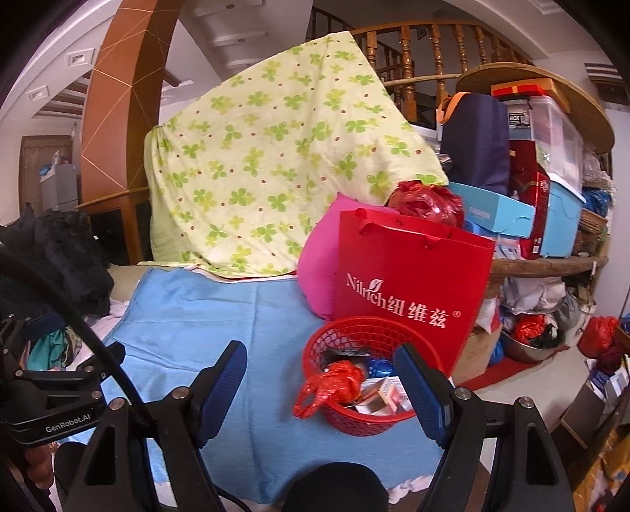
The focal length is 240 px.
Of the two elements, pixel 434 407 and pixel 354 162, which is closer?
pixel 434 407

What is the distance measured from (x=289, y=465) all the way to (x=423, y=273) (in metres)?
0.404

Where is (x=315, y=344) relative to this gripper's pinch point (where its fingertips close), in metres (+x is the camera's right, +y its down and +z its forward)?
(-0.007, 0.080, 0.287)

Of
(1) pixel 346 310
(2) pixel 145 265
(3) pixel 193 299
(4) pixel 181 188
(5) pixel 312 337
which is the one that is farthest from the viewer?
(4) pixel 181 188

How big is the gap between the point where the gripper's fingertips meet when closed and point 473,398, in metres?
0.083

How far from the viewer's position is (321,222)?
2.766 ft

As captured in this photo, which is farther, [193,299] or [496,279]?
[193,299]

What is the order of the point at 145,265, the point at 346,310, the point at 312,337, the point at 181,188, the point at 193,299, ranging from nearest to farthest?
the point at 312,337, the point at 346,310, the point at 193,299, the point at 145,265, the point at 181,188

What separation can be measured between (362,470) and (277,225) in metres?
1.074

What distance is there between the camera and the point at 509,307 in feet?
3.047

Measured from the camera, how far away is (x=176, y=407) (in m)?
0.070

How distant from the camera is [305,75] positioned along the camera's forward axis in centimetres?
95.6

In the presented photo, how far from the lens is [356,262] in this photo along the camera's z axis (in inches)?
20.40

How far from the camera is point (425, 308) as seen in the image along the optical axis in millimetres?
420

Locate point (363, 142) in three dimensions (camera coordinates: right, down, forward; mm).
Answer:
(158, -483, 761)

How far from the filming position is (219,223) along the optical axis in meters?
1.106

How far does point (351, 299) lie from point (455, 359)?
279mm

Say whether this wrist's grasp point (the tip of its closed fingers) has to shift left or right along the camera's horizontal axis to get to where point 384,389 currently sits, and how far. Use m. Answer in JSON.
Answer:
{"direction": "right", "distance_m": 0.097}

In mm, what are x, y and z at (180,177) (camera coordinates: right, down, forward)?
(-717, -521, 1024)

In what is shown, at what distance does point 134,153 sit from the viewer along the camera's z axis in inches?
33.57

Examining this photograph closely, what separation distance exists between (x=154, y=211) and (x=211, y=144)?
0.470 m

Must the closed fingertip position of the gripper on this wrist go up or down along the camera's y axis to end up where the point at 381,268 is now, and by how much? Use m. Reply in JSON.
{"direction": "up", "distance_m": 0.053}

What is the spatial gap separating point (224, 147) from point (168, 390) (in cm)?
110.9

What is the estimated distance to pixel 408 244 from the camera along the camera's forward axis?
0.397 m

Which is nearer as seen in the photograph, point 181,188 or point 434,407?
point 434,407

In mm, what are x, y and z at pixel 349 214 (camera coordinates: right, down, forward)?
(65, -134, 502)

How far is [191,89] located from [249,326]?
443.2 centimetres
